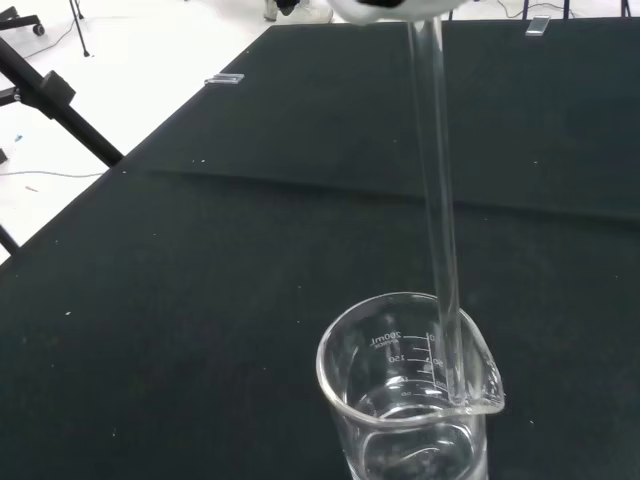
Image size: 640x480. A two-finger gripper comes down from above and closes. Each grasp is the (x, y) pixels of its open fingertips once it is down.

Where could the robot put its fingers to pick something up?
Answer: [[305, 412], [516, 380]]

